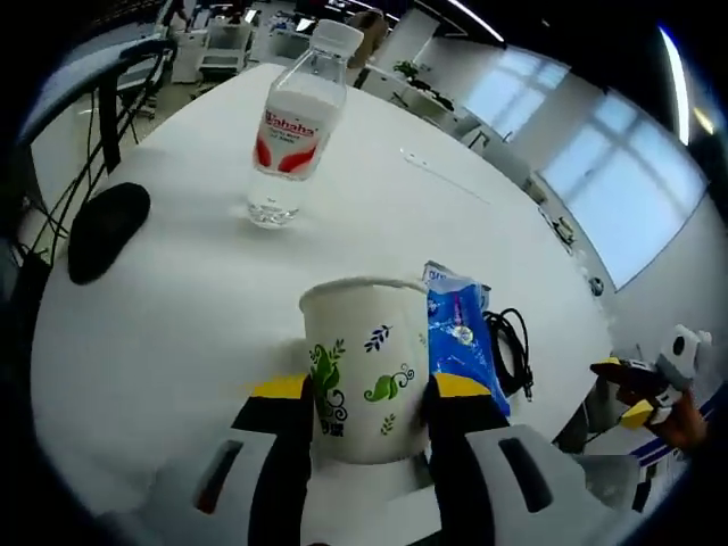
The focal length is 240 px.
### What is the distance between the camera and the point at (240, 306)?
around 152 millimetres

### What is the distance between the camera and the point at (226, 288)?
around 153 millimetres

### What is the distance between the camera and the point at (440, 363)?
around 169 millimetres

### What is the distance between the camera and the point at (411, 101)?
around 2696 millimetres

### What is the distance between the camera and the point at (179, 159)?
around 187 millimetres

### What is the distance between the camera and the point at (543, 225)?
around 968 millimetres

